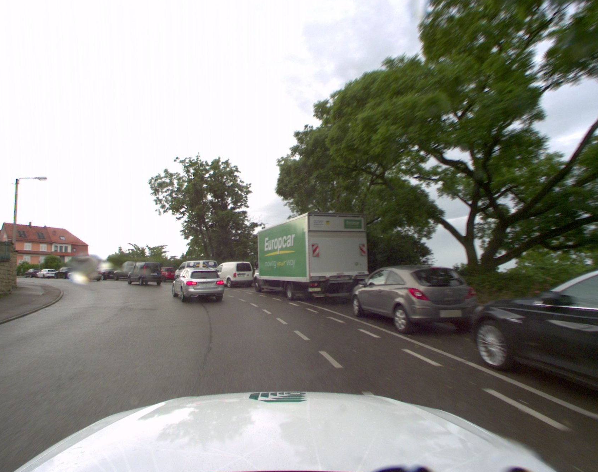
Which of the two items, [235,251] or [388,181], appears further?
[235,251]

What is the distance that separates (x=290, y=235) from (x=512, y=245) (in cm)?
893

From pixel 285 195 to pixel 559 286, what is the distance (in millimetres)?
13395

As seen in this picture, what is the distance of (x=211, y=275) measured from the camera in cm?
1392

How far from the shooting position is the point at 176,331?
7874mm

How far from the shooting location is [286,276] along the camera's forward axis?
48.4 feet

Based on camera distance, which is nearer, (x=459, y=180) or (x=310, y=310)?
(x=310, y=310)

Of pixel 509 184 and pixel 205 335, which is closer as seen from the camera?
pixel 205 335

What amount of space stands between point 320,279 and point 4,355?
9358 millimetres

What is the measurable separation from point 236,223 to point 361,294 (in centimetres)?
2293

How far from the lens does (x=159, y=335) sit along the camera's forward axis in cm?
755

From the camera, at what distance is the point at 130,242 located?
48.0 metres

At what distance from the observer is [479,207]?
1556 cm

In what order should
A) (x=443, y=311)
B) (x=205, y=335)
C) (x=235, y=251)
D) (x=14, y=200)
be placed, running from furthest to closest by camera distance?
1. (x=235, y=251)
2. (x=14, y=200)
3. (x=205, y=335)
4. (x=443, y=311)

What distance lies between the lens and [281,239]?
15.3 metres

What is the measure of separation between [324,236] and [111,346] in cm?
828

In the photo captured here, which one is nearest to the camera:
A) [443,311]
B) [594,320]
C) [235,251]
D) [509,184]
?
[594,320]

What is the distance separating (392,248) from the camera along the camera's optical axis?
1688 centimetres

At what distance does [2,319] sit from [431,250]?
18.8 m

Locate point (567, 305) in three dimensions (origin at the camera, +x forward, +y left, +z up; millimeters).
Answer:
(4057, -2964, -776)

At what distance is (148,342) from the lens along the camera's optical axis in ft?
22.4

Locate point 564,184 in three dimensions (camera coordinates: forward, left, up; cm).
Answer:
(1257, -885, 166)

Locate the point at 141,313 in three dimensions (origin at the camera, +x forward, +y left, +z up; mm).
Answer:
(11212, 5411, -2592)
